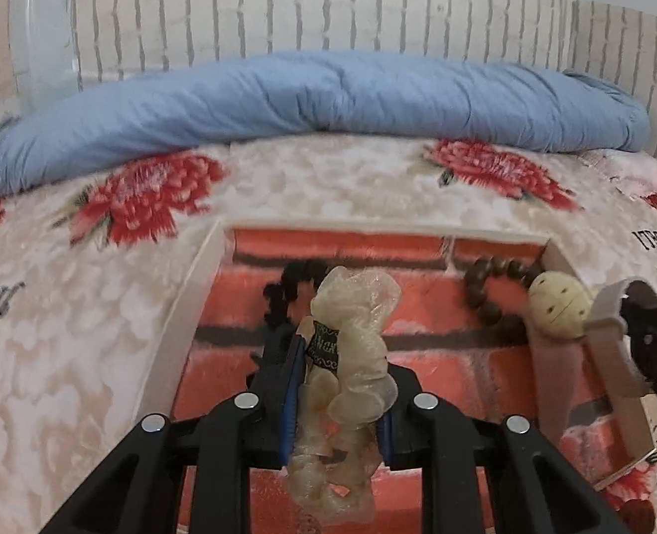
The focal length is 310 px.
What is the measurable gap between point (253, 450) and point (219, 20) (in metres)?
0.988

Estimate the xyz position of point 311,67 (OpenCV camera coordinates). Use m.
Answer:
(-0.033, -0.370, 0.488)

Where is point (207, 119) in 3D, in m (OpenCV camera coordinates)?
(-0.207, -0.251, 0.454)

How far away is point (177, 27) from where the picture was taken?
24.01 inches

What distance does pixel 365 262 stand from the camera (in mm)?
266

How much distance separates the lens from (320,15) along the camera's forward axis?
673 mm

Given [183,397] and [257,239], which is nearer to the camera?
[183,397]

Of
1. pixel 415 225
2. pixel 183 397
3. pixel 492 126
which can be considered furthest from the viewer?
pixel 492 126

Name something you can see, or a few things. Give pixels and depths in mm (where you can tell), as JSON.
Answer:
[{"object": "brick-patterned tray", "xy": [185, 319], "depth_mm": 192}, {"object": "brown bead bracelet", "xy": [489, 290]}, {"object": "cream translucent scrunchie", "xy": [352, 349]}]

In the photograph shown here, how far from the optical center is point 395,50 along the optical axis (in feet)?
2.535

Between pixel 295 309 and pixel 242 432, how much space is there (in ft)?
0.498

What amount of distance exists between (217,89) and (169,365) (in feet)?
1.541

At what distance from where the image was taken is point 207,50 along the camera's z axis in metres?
0.687

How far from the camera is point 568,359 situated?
0.154 metres

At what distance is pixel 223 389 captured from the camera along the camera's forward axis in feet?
0.570

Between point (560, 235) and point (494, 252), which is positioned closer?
point (494, 252)

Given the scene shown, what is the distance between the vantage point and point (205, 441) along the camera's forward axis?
60mm
